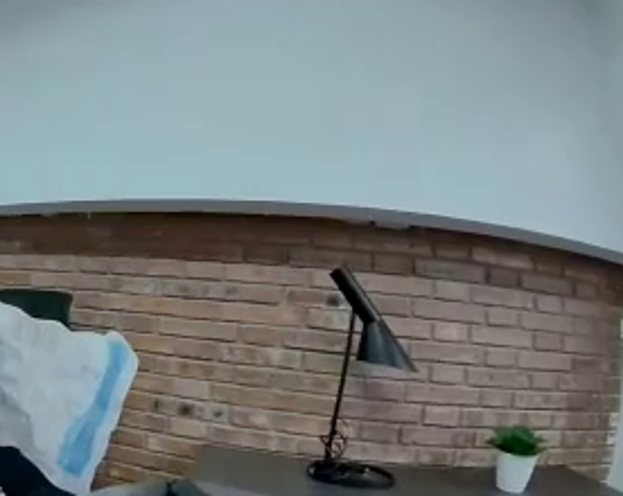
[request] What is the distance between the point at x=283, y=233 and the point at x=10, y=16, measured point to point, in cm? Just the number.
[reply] 153.5
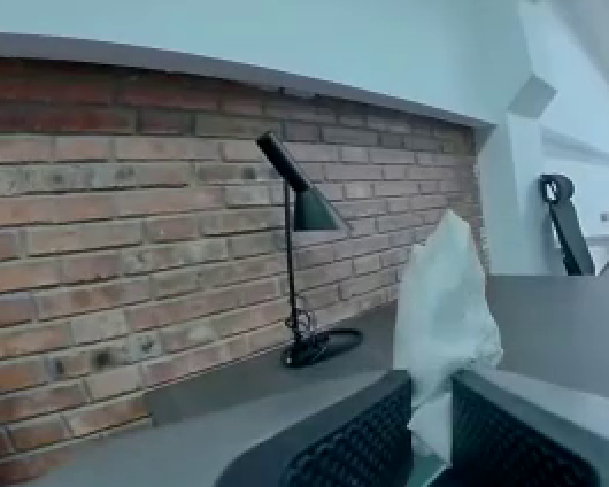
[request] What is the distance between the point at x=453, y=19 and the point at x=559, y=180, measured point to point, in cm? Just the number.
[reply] 100.2
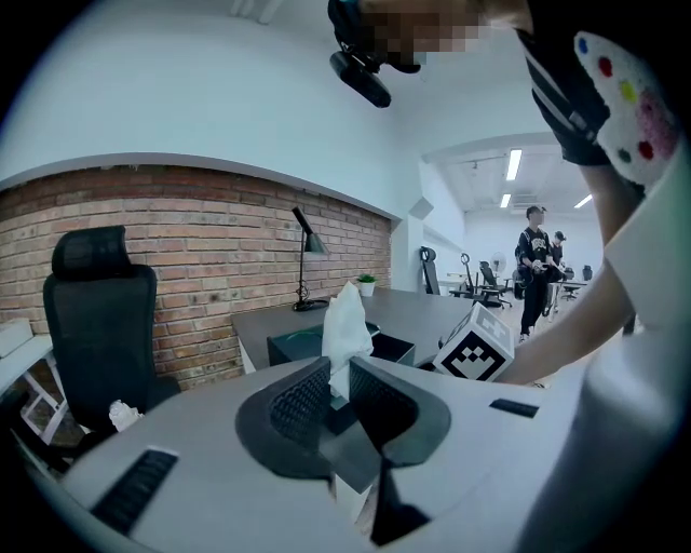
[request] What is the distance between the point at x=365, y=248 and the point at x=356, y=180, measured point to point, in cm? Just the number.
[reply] 56.6
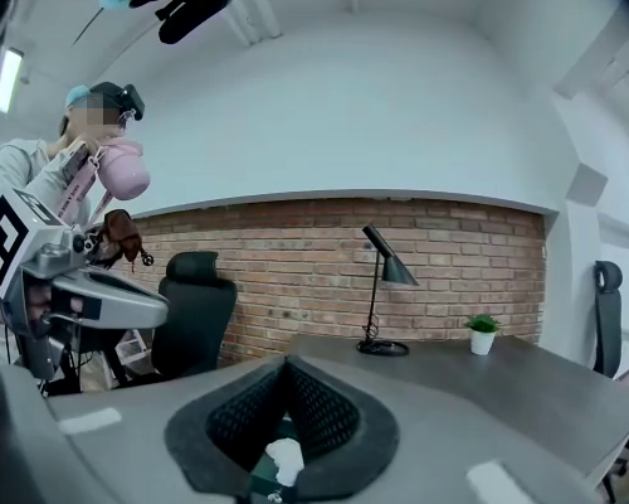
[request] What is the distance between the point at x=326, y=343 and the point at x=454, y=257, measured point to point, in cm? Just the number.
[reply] 75.9
